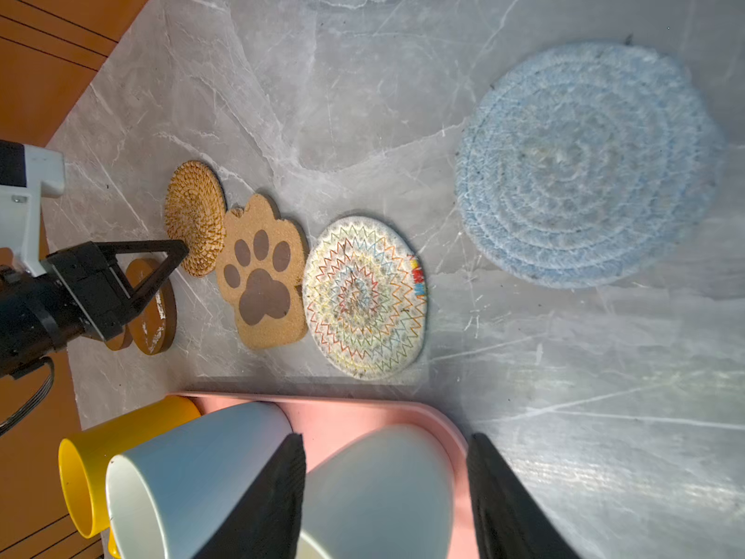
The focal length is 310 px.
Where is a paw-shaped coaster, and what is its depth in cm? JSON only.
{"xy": [260, 262], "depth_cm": 26.5}
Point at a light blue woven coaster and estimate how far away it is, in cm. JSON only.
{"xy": [592, 150], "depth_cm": 14.2}
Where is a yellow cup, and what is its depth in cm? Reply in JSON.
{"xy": [86, 451], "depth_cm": 25.9}
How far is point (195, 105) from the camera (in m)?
0.305
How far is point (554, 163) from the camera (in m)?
0.150
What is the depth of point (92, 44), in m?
0.405
